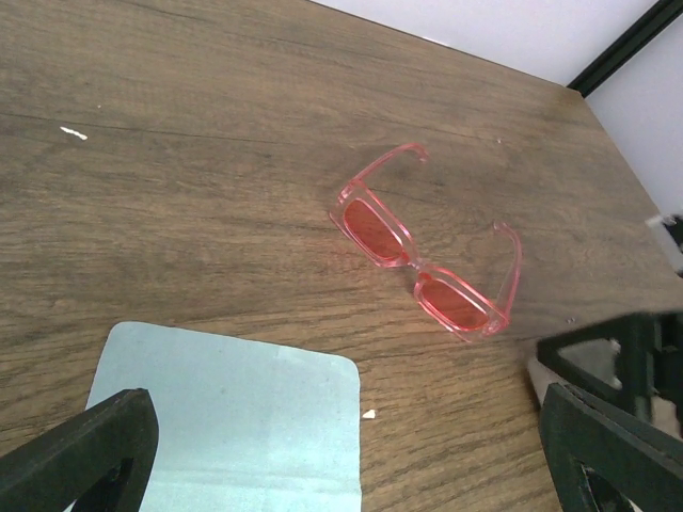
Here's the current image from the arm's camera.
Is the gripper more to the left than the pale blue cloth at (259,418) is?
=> No
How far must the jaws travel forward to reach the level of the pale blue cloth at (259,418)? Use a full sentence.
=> The pale blue cloth at (259,418) lies ahead of the gripper tips, along the gripper axis, by 9.2 centimeters.
